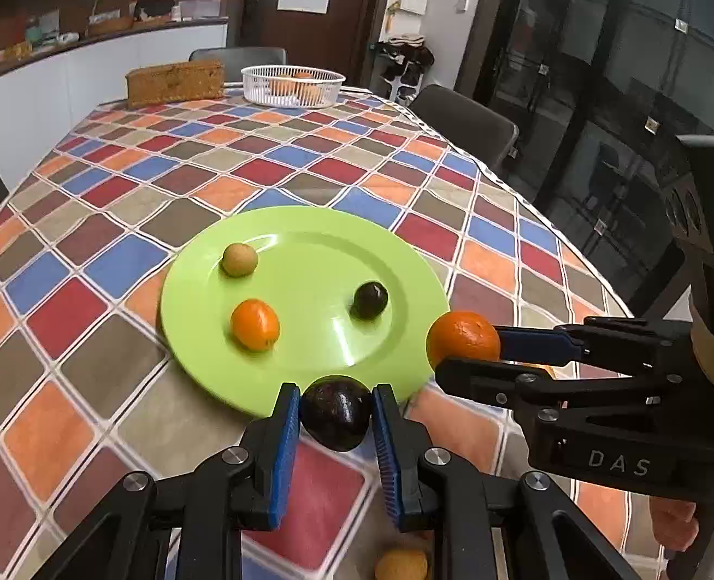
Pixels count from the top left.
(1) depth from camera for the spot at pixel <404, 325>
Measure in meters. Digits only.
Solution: 0.253
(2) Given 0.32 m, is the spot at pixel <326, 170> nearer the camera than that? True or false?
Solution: false
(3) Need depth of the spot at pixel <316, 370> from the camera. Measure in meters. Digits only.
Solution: 0.217
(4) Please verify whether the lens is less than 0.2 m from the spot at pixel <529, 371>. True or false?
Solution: true
